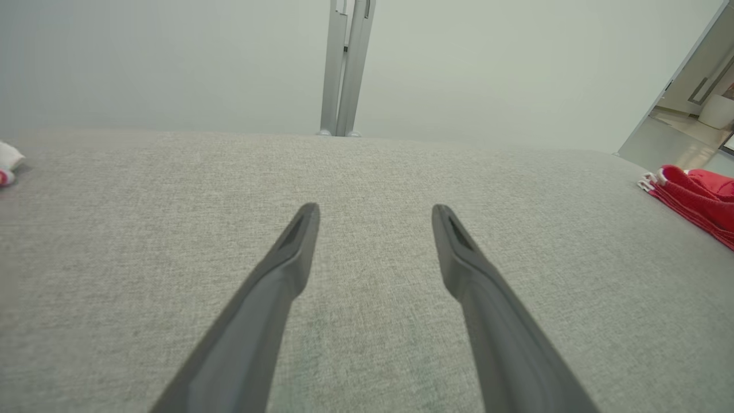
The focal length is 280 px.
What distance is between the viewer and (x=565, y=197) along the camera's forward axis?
0.957 feet

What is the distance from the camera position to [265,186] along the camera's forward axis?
212 millimetres

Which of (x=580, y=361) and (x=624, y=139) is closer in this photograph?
(x=580, y=361)

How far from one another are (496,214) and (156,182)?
264mm

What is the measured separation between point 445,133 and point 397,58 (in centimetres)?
23.4

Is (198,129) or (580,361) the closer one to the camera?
(580,361)

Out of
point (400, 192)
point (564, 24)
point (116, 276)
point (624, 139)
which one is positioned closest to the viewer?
point (116, 276)

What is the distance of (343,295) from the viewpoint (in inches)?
5.84

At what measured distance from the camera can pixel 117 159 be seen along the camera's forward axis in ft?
0.694

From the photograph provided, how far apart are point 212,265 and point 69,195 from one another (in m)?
0.116

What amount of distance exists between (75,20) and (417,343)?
2.090ft

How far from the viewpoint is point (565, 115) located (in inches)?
30.45

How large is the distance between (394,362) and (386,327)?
0.017 metres

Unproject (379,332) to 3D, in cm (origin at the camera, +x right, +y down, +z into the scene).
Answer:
(0.6, 6.7, 13.6)

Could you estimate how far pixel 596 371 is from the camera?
14.1cm

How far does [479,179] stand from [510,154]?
130 mm

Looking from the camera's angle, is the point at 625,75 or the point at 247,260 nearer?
the point at 247,260

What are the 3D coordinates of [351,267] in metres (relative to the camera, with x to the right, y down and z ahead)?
(-0.009, 0.042, 0.164)

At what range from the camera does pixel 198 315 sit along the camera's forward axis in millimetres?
127

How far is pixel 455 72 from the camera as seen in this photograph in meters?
0.615

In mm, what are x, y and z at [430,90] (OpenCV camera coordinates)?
(144, -237, 628)

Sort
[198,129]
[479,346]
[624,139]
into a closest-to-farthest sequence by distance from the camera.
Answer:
[479,346], [198,129], [624,139]

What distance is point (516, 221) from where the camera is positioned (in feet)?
0.766
